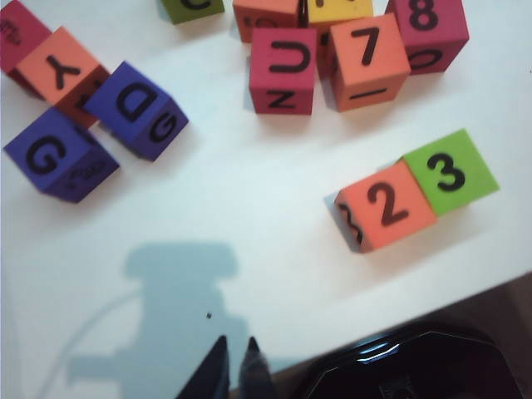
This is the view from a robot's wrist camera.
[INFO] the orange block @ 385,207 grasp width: 5.7 cm.
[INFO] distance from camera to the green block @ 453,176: 26.5 cm.
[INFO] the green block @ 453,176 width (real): 4.8 cm.
